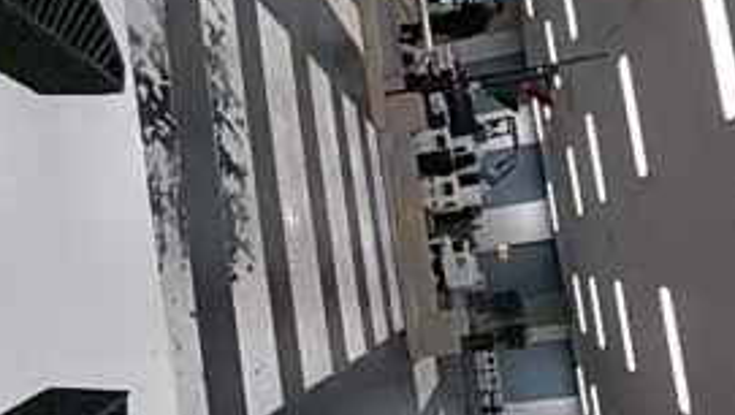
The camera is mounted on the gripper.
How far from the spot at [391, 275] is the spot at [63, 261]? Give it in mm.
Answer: 5777 mm
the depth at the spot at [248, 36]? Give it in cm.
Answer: 322.8 cm
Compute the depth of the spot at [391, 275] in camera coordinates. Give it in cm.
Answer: 621.6 cm
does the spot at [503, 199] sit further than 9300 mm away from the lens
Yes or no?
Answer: yes
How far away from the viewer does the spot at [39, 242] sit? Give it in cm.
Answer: 47.8 cm
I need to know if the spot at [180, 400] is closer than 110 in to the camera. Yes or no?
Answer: yes
